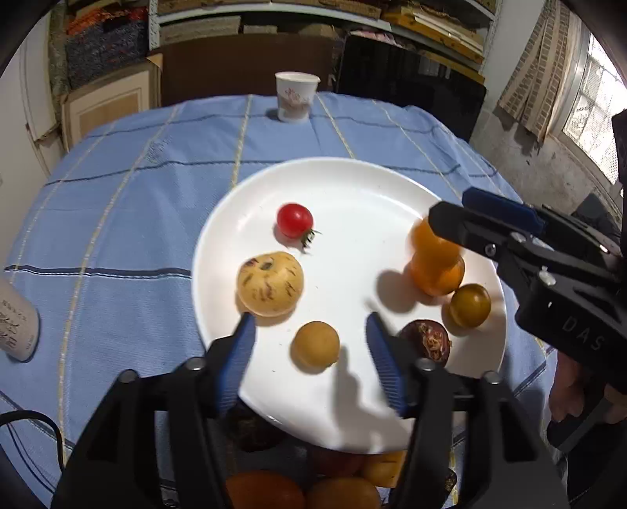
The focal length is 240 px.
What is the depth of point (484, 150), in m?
1.212
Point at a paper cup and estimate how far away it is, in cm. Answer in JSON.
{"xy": [294, 87], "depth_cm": 30.7}
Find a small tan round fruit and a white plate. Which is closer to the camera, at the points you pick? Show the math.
Small tan round fruit: at (270, 280), depth: about 13.2 cm
White plate: at (364, 207), depth: about 23.5 cm
Comparison: 13.2 < 23.5
Closer: small tan round fruit
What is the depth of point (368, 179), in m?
0.240
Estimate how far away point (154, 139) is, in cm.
29.7
